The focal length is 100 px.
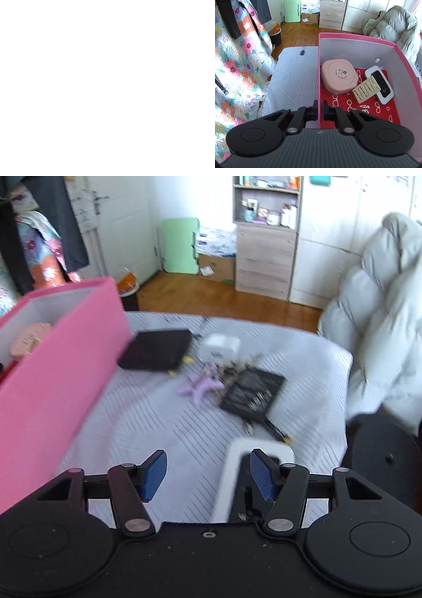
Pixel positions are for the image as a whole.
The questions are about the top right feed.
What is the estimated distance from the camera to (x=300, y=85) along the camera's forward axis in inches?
9.11

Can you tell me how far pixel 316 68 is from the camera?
0.264 m

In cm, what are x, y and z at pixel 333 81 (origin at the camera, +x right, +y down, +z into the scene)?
(2.4, 0.1, 17.1)

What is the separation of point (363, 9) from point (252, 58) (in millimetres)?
1820

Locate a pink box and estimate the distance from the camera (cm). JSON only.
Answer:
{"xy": [357, 38], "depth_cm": 18.2}

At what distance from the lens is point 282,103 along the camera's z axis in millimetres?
204

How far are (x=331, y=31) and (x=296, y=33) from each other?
0.678 meters

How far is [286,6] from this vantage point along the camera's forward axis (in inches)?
59.91

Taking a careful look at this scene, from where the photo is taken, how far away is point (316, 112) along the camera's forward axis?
9.8 centimetres

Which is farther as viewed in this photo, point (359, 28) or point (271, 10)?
point (359, 28)

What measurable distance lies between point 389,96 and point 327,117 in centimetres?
19.3

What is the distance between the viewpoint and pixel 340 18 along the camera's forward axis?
1494 millimetres

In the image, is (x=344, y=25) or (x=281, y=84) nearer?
(x=281, y=84)

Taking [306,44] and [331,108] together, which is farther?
[306,44]

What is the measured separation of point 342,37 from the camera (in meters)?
0.179

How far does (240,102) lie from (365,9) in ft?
6.998

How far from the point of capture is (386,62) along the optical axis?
23.0 cm

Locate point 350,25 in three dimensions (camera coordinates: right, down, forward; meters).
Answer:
(0.607, -1.059, 1.580)
